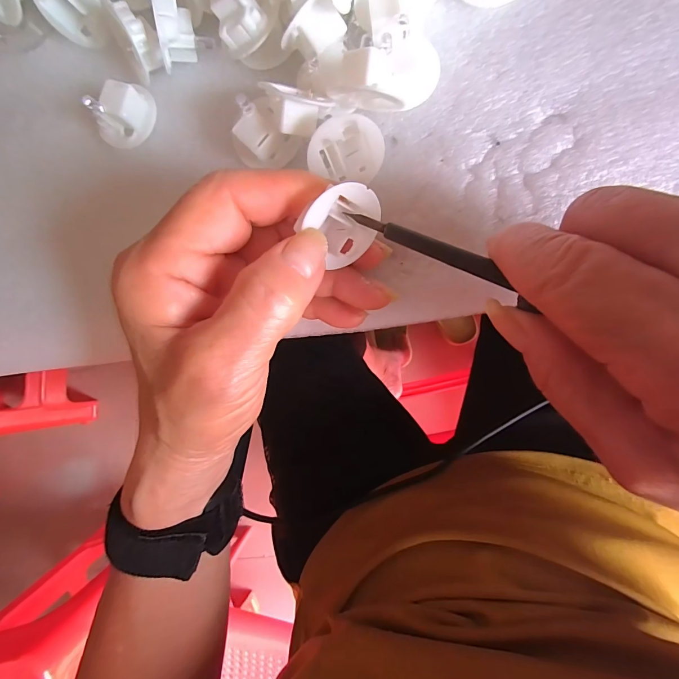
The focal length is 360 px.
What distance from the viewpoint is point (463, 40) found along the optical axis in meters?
0.16

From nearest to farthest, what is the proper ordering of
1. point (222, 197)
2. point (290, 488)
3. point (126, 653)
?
point (222, 197) → point (126, 653) → point (290, 488)

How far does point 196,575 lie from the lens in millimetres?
178

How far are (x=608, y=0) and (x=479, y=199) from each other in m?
0.09

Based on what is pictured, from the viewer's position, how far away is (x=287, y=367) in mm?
411

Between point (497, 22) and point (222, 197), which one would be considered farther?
point (497, 22)

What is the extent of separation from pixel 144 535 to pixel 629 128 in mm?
262

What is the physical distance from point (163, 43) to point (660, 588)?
411 millimetres

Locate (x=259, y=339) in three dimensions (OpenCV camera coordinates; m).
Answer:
(-0.025, 0.000, 0.112)

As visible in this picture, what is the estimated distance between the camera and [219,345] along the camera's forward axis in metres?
0.11

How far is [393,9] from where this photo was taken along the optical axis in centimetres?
13.8

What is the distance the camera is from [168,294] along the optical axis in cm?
11.6

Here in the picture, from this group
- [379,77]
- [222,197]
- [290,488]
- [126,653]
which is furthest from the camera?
[290,488]

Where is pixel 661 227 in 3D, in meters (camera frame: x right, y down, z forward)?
(0.076, -0.027, 0.086)

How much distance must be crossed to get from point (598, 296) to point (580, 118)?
0.12 meters

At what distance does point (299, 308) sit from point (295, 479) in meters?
0.32

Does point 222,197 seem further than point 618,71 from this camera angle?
No

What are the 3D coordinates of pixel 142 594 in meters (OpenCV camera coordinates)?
(-0.089, 0.115, 0.163)

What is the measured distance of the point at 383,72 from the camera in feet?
0.47

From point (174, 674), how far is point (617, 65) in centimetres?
34.6

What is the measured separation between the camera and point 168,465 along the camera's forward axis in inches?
5.57

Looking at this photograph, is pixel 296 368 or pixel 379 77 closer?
pixel 379 77

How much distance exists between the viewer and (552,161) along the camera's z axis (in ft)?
0.51
